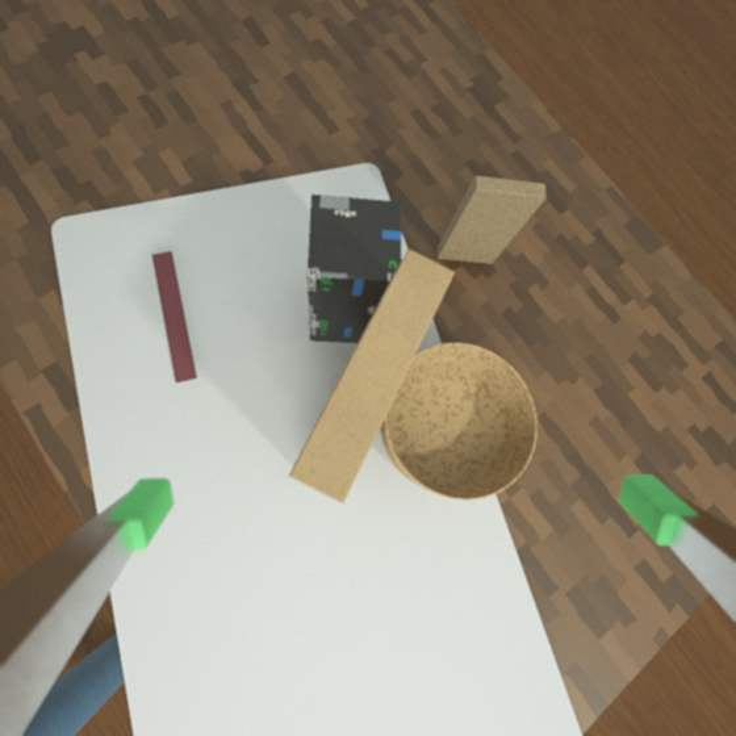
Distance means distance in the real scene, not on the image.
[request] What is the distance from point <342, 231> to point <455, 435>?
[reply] 196mm.
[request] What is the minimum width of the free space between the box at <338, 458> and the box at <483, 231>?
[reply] 120mm.
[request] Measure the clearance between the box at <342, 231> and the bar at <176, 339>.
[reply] 98mm.
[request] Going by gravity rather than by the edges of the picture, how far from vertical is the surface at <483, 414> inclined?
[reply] 90°.
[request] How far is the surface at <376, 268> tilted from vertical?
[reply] 90°.
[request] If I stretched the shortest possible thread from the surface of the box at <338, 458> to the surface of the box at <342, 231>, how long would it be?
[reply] 10mm.
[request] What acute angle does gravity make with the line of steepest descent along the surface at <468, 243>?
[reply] 0°.
